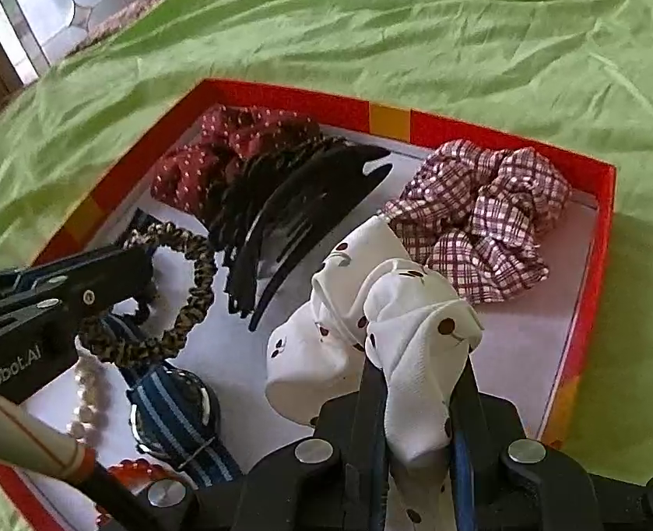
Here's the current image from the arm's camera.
Work out how far the spot at pixel (637, 463) is from the camera's viewpoint. No need to be exact. Say it as you would aloud.
Answer: Five inches
Determine whether the spot at pixel (530, 374) is positioned farther from the camera than the spot at pixel (444, 310). True or false?
Answer: True
Kindly provide the distance between the white scrunchie at (388, 312) and the spot at pixel (486, 84). No need to be exact. Say it as you would aloud.
Answer: Nine inches
What distance separates the white scrunchie at (388, 312) from the camera? No need to be exact. Say it as you would aloud.
Answer: Four inches
How far away from the viewer does the spot at pixel (486, 84) sit? No need to be exact. Say it as you would aloud.
Answer: Eleven inches
Find the distance between the spot at pixel (619, 518) and the camera. No need to be exact. Say it as you would aloud.
Answer: Two inches
